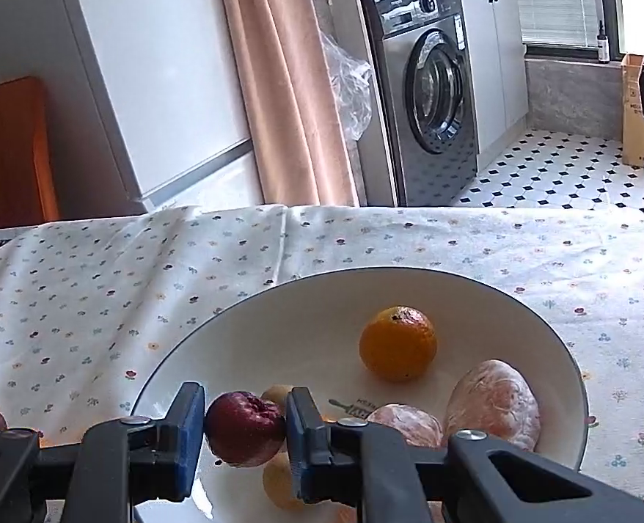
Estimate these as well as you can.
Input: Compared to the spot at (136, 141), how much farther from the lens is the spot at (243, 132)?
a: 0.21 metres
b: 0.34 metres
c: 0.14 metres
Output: a
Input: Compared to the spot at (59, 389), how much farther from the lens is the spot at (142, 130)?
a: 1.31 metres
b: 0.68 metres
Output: b
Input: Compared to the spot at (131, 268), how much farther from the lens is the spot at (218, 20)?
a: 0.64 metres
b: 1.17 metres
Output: a
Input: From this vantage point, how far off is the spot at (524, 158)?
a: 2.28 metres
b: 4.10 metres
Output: a
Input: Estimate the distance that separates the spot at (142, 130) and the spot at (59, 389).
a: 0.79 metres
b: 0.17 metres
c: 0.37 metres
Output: a
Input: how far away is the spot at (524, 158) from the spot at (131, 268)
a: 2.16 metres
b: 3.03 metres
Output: a
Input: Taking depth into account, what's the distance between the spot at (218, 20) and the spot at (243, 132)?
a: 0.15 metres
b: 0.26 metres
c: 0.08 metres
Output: b
